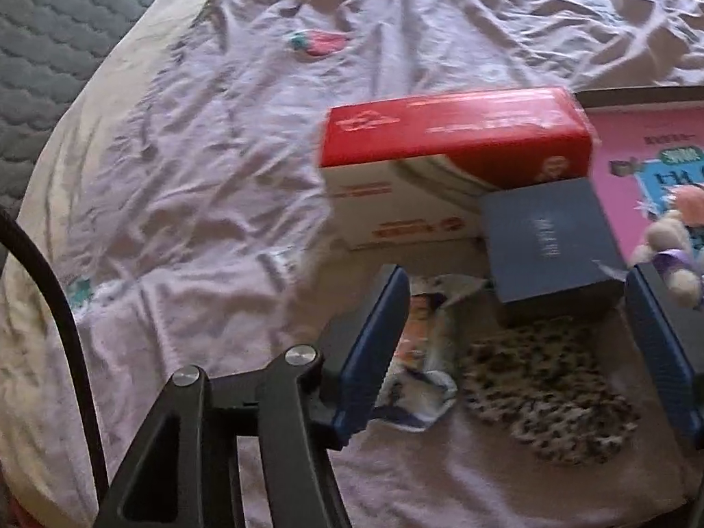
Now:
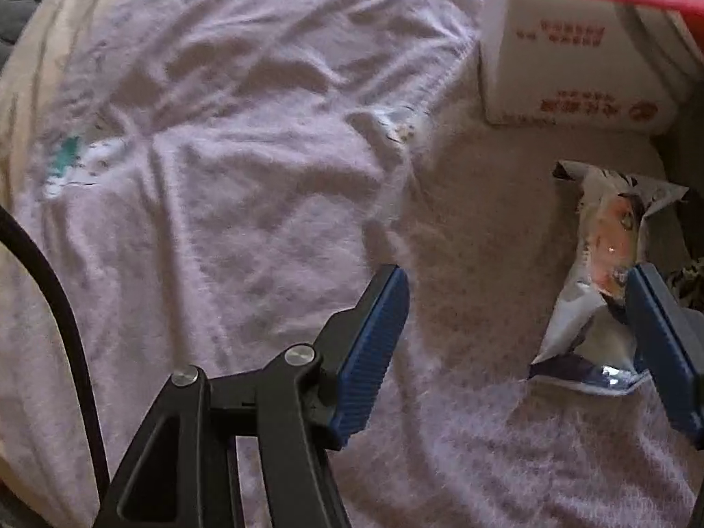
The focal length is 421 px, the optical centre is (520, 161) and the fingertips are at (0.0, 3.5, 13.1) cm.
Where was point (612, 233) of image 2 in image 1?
[408, 323]
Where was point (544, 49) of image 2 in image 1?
[355, 201]
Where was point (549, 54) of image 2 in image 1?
[361, 203]
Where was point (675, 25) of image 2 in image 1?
[440, 165]
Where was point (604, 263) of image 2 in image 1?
[405, 344]
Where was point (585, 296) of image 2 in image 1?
[392, 367]
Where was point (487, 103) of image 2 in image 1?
[343, 237]
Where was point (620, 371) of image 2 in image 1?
[426, 416]
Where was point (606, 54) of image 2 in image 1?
[399, 195]
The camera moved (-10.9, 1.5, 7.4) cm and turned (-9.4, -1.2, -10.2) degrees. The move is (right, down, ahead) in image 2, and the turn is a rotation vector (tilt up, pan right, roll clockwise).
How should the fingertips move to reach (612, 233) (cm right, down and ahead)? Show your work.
In image 1: (408, 323)
Lens distortion: too large to triangulate
Depth by eye ~ 16.3 cm
Right of the camera ~ 3.7 cm
Down from the camera ~ 2.9 cm
Offset = (right, down, depth) - fingertips = (3.7, 2.9, 16.3) - (0.0, 3.5, 13.1) = (3.7, -0.6, 3.2) cm
Between the fingers? no
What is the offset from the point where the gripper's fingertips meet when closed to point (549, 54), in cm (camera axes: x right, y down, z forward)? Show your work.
In image 1: (361, 203)
Lens distortion: too large to triangulate
Depth by eye ~ 18.1 cm
Right of the camera = (x - centre x) * depth / focal length = (549 - 520) * 18.1 / 421 = 1.2 cm
Down from the camera = (y - centre y) * depth / focal length = (54 - 161) * 18.1 / 421 = -4.6 cm
Offset = (right, down, depth) - fingertips = (1.2, -4.6, 18.1) - (0.0, 3.5, 13.1) = (1.2, -8.1, 5.0) cm
Between the fingers? no
